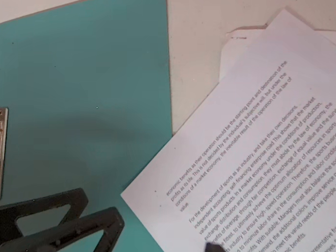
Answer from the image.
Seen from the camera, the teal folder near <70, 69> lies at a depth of 35 centimeters.
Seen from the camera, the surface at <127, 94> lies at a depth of 32 centimeters.
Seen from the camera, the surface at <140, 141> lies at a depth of 32 centimeters.
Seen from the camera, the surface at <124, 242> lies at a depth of 31 centimeters.
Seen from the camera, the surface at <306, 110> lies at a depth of 28 centimeters.
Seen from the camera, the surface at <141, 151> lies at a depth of 31 centimeters.
